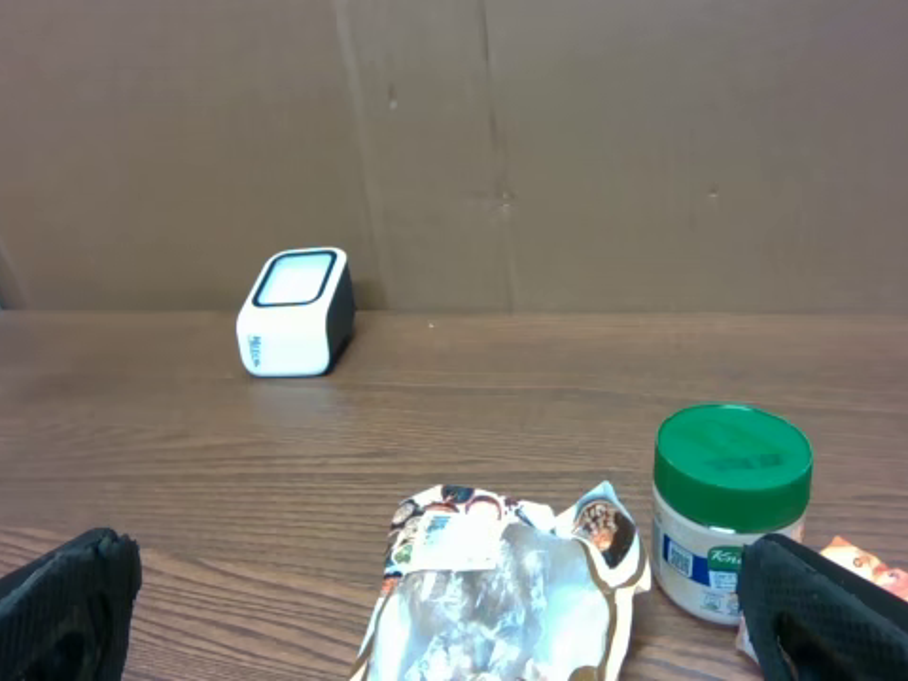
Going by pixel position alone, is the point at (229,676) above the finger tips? no
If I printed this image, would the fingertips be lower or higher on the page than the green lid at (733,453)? lower
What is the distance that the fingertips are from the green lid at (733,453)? about 21.5 centimeters
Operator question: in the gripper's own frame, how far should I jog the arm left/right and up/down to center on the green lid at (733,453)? right by 12.3 centimeters; down by 8.7 centimeters
